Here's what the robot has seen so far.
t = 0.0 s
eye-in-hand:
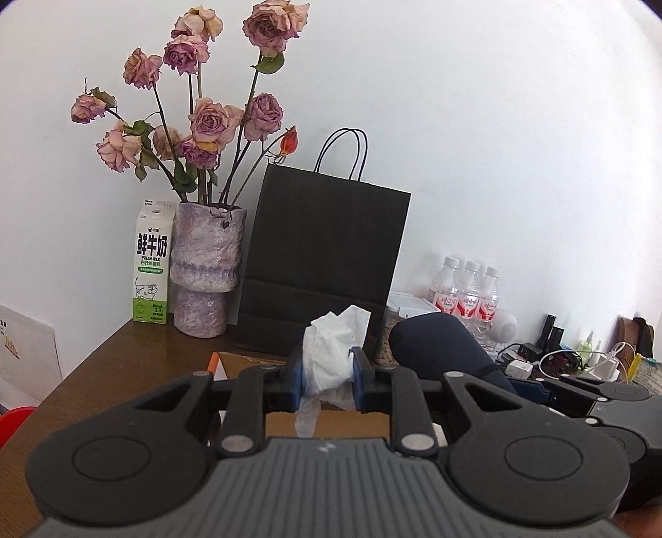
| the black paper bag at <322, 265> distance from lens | 53.0 cm. |
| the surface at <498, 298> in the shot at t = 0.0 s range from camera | 65.7 cm. |
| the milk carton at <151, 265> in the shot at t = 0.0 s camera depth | 50.9 cm. |
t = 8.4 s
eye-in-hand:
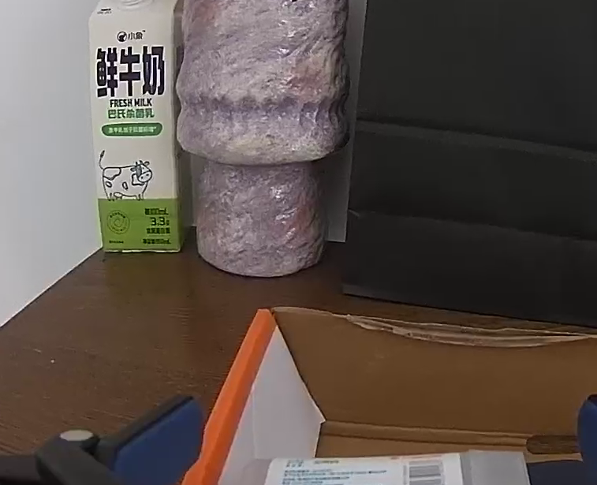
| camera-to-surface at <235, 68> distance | 39.1 cm. |
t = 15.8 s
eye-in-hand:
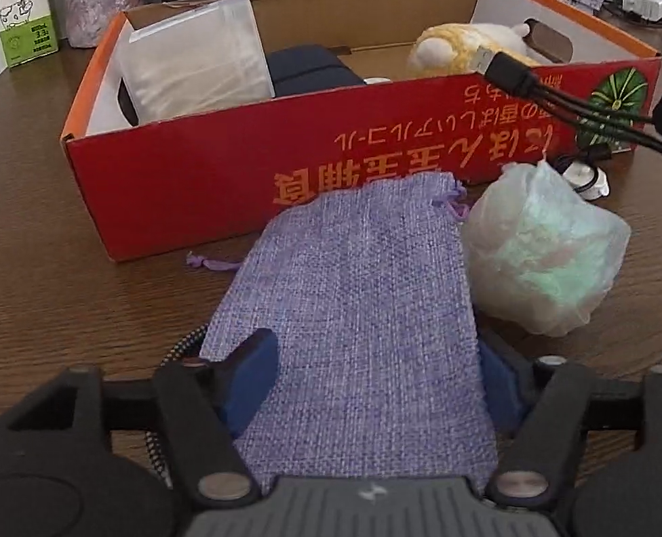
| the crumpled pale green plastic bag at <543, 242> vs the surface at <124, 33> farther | The surface at <124, 33>. |
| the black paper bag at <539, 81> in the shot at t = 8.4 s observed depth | 35.4 cm. |
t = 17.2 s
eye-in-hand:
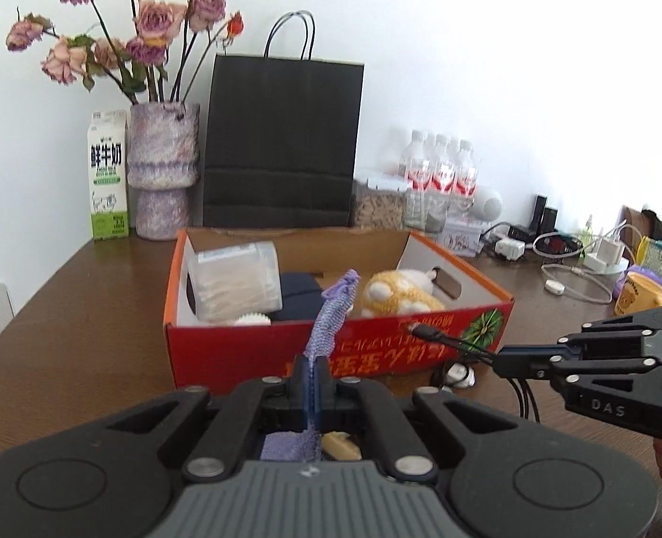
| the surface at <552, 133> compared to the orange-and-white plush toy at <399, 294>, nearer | The orange-and-white plush toy at <399, 294>. |
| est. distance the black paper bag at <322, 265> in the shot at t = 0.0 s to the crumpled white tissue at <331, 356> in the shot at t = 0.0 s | 40.9 cm. |
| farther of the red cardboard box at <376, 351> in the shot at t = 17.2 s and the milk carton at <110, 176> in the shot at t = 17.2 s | The milk carton. |
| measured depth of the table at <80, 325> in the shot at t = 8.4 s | 39.3 cm. |
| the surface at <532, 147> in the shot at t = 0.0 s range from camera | 62.6 cm. |
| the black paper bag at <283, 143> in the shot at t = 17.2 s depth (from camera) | 56.8 cm. |
